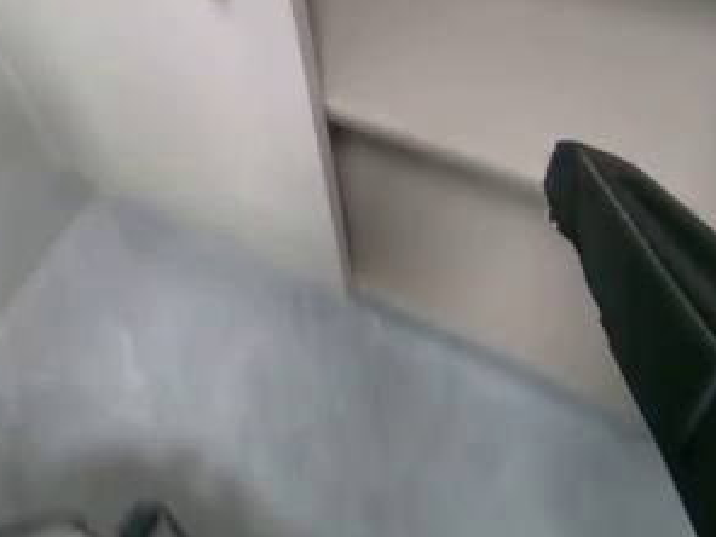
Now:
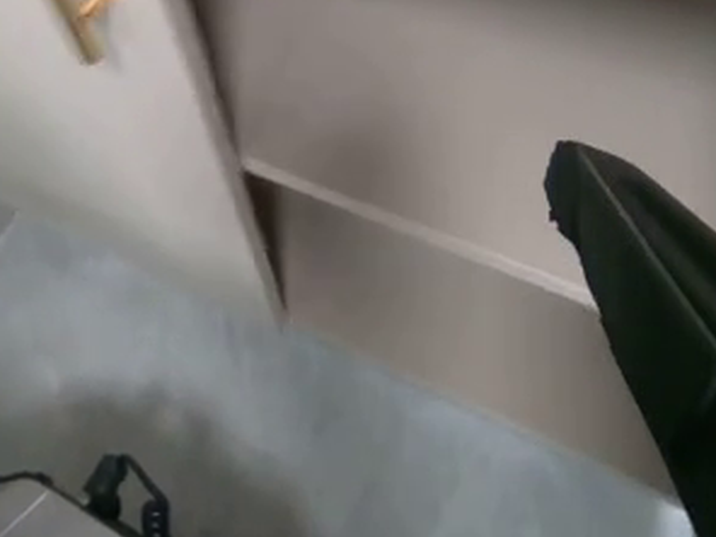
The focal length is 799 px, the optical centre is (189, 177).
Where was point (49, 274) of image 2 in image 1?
[128, 250]
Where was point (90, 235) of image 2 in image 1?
[172, 206]
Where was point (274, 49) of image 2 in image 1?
[359, 14]
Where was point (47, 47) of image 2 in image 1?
out of view
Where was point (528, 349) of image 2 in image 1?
[581, 311]
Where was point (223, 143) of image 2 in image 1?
[314, 83]
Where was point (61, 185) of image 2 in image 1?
[154, 148]
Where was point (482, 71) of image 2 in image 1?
[544, 32]
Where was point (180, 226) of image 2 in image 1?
[262, 180]
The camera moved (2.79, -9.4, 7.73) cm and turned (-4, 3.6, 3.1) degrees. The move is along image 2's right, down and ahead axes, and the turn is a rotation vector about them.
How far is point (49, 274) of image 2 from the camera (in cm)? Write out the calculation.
In image 1: (128, 250)
Lens distortion: small
Without the rotation = (128, 250) rotated by (4, -3.6, -3.1) degrees = (80, 199)
Parallax in y = 199 - 274 = -75 px
Pixels from centre = 199 - 177 = 22 px
Depth = (focal length * move down - pixels from centre * move ahead) / parallax = (799 * (-9.4) - 22 * 7.73) / (-75) = (-7510.6 - 170.06) / (-75) = -7680.66 / (-75) = 102.4 cm
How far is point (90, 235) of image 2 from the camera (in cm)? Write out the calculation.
In image 1: (172, 206)
Lens distortion: small
Without the rotation = (172, 206) rotated by (4, -3.6, -3.1) degrees = (122, 152)
Parallax in y = 152 - 235 = -83 px
Pixels from centre = 152 - 177 = -25 px
Depth = (focal length * move down - pixels from centre * move ahead) / parallax = (799 * (-9.4) - (-25) * 7.73) / (-83) = (-7510.6 - (-193.25)) / (-83) = -7317.35 / (-83) = 88.2 cm
